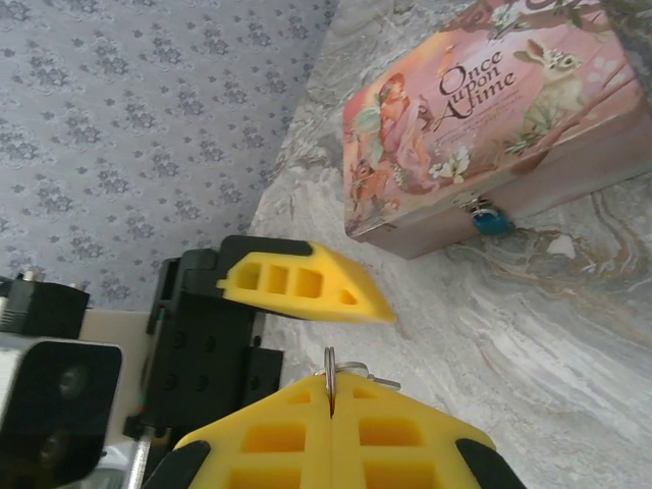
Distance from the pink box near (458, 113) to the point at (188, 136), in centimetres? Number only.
50.1
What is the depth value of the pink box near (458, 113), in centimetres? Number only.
32.7
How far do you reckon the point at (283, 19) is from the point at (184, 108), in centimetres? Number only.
25.1
